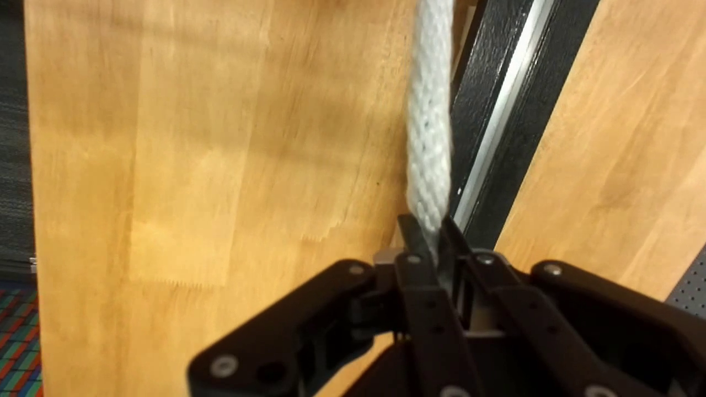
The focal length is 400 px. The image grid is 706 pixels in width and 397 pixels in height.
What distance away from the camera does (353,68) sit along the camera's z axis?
0.288 metres

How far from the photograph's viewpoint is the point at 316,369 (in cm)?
10.2

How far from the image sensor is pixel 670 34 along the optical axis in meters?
0.308

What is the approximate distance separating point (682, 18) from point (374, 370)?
36.8cm

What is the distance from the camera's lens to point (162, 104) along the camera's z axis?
0.282m

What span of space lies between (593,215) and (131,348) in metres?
0.439

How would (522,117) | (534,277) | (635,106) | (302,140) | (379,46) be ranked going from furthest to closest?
(635,106), (302,140), (379,46), (522,117), (534,277)

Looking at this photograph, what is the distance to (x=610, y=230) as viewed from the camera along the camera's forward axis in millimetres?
381

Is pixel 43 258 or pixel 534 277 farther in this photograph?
pixel 43 258

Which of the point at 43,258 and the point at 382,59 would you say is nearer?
the point at 382,59

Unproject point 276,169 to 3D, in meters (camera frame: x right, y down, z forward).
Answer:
(-0.061, -0.025, 0.313)

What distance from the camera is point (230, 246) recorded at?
0.337m

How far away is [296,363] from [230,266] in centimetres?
27.7

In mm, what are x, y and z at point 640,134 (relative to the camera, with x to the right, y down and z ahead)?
(241, -56, 342)

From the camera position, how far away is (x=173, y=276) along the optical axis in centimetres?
34.2

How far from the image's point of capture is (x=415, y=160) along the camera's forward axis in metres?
0.153

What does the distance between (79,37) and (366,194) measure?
22.3 cm
